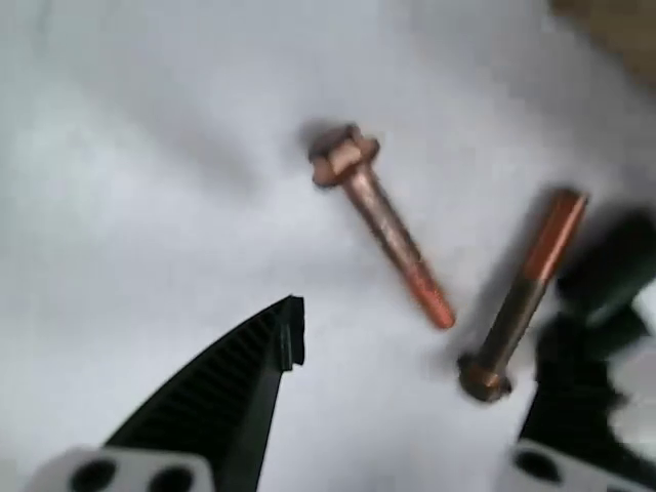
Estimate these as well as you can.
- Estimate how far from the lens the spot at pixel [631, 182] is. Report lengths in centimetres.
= 13.8
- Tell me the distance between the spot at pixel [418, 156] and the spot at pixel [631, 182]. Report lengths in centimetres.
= 6.4
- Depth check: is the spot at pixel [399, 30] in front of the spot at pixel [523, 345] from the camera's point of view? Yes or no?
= Yes.
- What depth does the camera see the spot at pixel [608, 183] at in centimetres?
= 13.8
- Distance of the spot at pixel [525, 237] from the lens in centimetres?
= 14.6
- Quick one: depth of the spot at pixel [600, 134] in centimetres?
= 13.2
